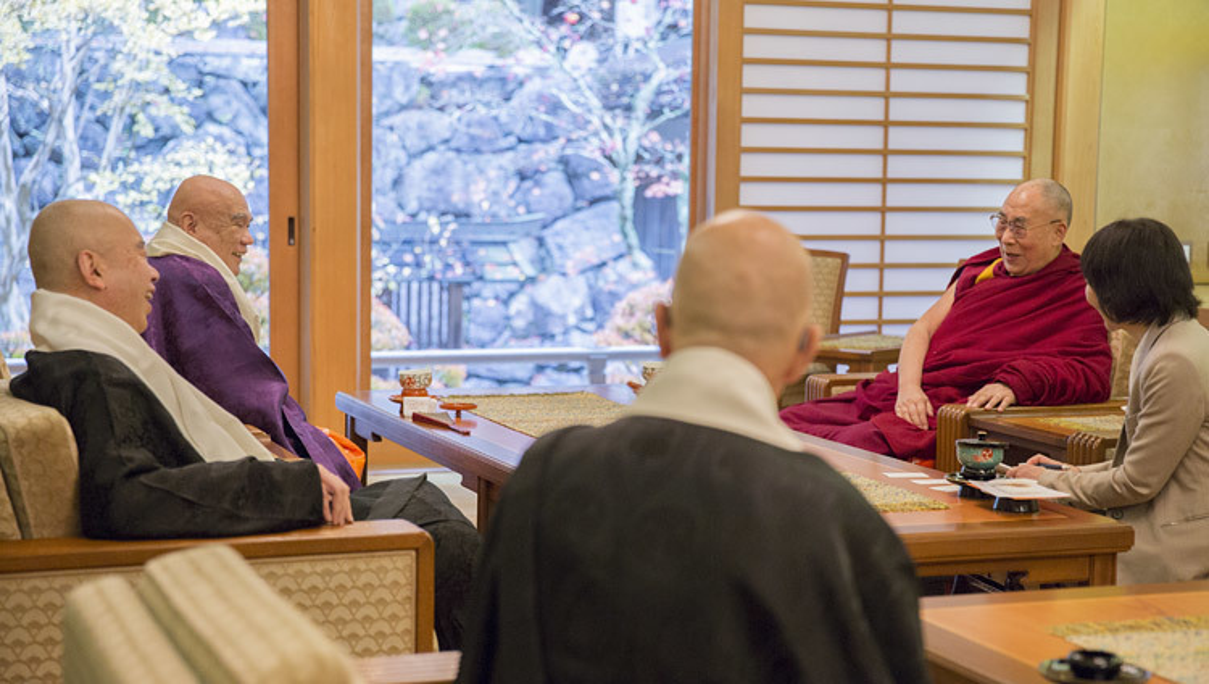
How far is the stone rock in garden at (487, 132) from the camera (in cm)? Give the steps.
Endpoints: (449, 142), (517, 142)
Actual span ≈ 27.6 cm
Span in pixels = 517 - 449 = 68 px
Focal length ≈ 1380 px
Depth = focal length · actual span / span in pixels = 1380 · 27.6 / 68 = 560.1 cm
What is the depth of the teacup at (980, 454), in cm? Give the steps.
Endpoints: (955, 452), (1004, 457)
Actual span ≈ 8.5 cm
Span in pixels = √((1004 - 955)² + (457 - 452)²) = 49 px
Depth = focal length · actual span / span in pixels = 1380 · 8.5 / 49 = 239.4 cm
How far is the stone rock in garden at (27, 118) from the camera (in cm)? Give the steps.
Endpoints: (0, 115), (49, 115)
Actual span ≈ 17.8 cm
Span in pixels = 49 - 0 = 49 px
Depth = focal length · actual span / span in pixels = 1380 · 17.8 / 49 = 501.3 cm
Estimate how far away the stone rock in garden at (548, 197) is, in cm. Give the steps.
Endpoints: (514, 196), (575, 196)
Actual span ≈ 24.9 cm
Span in pixels = 575 - 514 = 61 px
Depth = focal length · actual span / span in pixels = 1380 · 24.9 / 61 = 563.3 cm
